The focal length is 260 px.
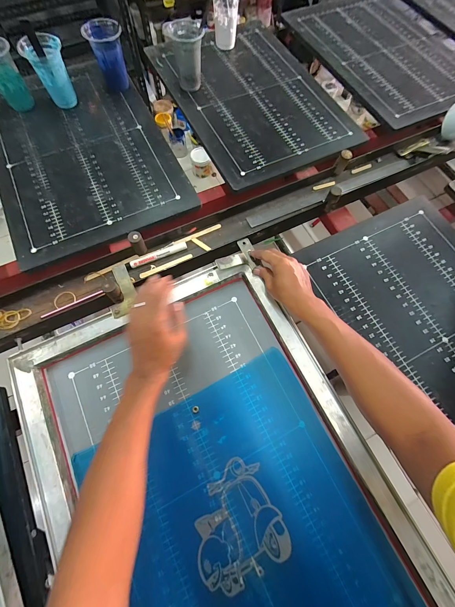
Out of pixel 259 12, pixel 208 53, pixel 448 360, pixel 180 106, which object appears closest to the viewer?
pixel 448 360

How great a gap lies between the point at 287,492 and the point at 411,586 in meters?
0.21

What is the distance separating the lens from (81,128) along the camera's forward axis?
65.6cm

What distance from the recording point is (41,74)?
0.60 metres

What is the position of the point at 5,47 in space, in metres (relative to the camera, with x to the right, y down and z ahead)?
(-0.504, -0.581, 0.585)

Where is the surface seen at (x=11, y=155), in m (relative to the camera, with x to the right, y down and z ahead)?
(-0.517, -0.353, 0.615)

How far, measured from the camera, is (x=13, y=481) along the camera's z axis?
39.8cm

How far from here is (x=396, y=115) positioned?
0.73 metres

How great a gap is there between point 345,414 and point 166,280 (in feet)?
1.19

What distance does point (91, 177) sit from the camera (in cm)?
60.1

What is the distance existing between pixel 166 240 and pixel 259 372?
12.62 inches

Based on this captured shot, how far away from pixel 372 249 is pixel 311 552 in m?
0.55

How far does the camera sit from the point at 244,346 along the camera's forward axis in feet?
1.55

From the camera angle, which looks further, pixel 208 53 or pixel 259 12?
pixel 259 12

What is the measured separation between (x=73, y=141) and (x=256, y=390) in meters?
0.73

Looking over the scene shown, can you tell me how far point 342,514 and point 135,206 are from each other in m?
0.69

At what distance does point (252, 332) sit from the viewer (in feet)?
1.59

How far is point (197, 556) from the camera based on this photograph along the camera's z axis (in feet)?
1.22

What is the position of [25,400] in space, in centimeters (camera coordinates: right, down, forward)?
(-31.7, 15.2, 40.4)

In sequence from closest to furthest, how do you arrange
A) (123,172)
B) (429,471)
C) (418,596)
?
(429,471), (418,596), (123,172)

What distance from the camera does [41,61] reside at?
57.6 cm

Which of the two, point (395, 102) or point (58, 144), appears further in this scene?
point (395, 102)

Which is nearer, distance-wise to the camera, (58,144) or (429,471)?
(429,471)
